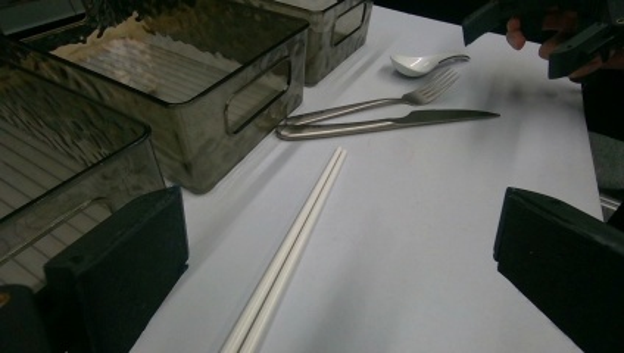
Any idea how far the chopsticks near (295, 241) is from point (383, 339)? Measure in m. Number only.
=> 0.077
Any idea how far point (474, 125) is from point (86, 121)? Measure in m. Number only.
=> 0.320
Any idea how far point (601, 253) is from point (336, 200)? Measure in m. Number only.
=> 0.179
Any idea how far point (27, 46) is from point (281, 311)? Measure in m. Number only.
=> 0.234
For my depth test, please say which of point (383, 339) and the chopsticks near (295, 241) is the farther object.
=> chopsticks near (295, 241)
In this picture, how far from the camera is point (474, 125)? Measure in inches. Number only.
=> 12.3
